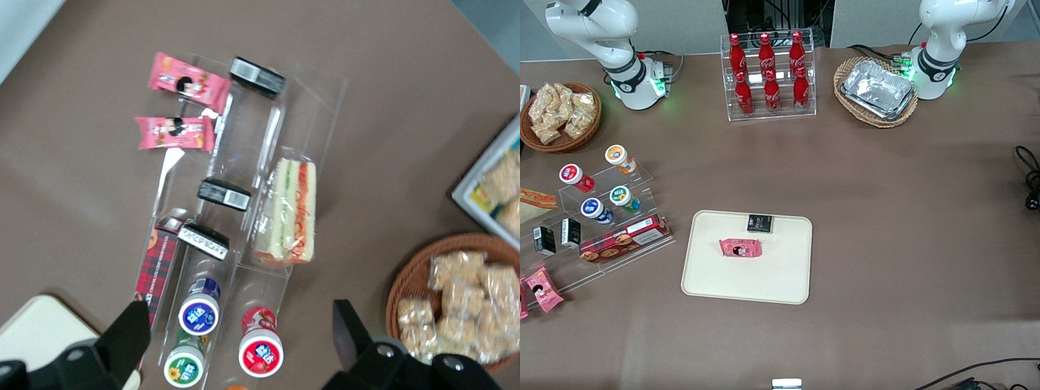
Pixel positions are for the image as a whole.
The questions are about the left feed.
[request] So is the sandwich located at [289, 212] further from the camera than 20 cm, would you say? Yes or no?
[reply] Yes.
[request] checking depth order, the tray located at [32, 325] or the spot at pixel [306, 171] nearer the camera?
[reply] spot at pixel [306, 171]
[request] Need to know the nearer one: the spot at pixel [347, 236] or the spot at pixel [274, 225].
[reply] spot at pixel [274, 225]
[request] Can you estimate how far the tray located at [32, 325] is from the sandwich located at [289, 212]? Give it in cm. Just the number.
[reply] 57.0
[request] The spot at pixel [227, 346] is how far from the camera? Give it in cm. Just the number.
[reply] 61.2
